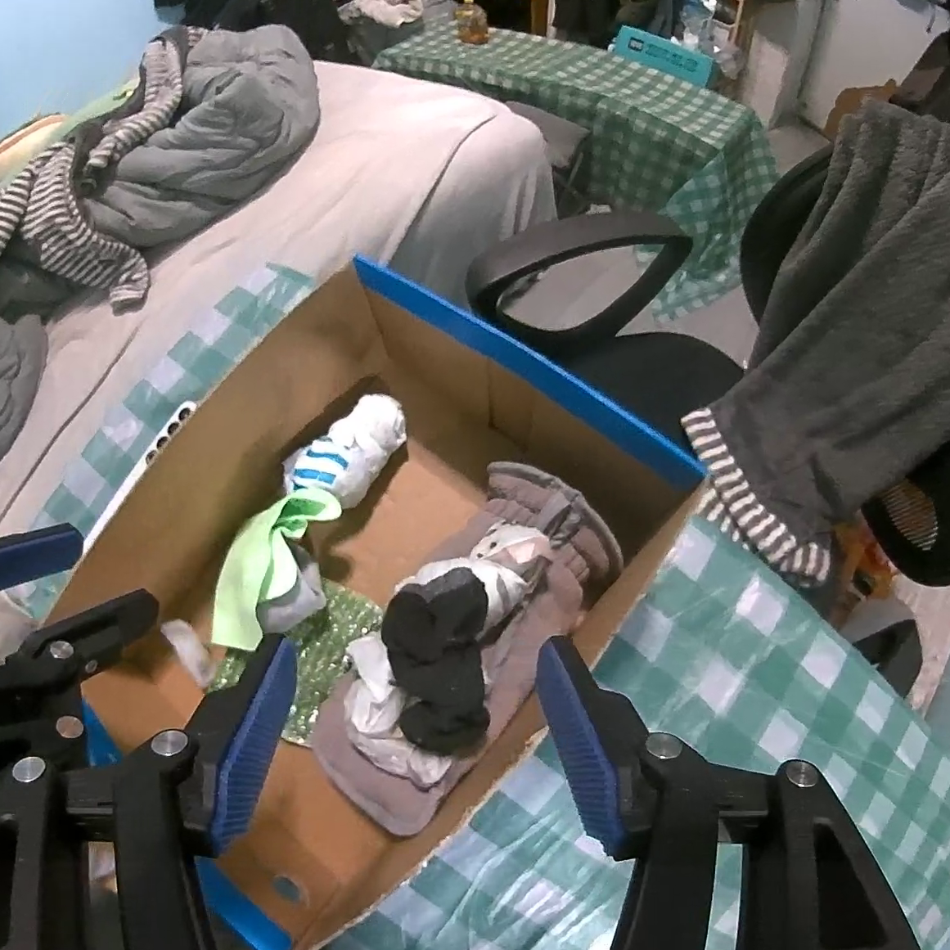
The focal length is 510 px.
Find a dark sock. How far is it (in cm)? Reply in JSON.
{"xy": [440, 670], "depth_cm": 19.7}
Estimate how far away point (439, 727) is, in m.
0.21
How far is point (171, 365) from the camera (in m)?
0.40
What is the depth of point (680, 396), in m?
0.56
